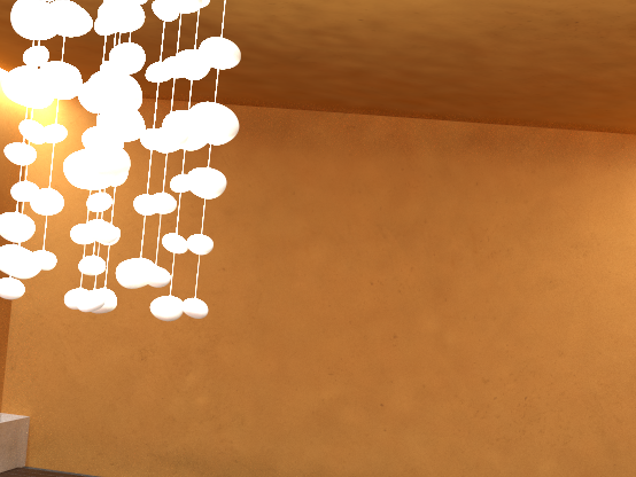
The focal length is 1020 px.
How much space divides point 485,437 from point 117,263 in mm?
3160

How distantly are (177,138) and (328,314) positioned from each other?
4.92 m

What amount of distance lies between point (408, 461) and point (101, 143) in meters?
5.02

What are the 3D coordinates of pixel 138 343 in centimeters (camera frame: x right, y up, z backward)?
(-141, -83, -801)

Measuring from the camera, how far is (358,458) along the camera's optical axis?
7.61 metres

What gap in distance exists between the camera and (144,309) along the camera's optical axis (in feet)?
26.3

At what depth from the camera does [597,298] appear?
24.2 ft

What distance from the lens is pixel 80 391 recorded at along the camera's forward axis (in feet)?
26.5

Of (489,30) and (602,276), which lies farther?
(602,276)

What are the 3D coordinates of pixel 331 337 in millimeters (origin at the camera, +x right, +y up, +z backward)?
(101, -757, -7720)

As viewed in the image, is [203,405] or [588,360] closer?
[588,360]

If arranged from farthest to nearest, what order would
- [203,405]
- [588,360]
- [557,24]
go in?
[203,405] > [588,360] > [557,24]

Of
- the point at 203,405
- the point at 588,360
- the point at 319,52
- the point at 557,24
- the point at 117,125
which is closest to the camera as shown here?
the point at 117,125

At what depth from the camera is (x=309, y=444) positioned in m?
7.69

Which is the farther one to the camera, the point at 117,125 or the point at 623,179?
the point at 623,179

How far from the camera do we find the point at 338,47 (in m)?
5.82

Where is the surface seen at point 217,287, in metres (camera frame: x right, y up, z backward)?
(-0.78, -0.38, -7.92)

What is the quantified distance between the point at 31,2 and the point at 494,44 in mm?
3043

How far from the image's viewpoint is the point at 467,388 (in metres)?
7.50

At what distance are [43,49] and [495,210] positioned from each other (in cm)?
499

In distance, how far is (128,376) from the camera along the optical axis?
8.00 metres

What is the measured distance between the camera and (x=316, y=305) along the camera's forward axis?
7760 millimetres

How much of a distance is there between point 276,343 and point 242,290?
0.48 m
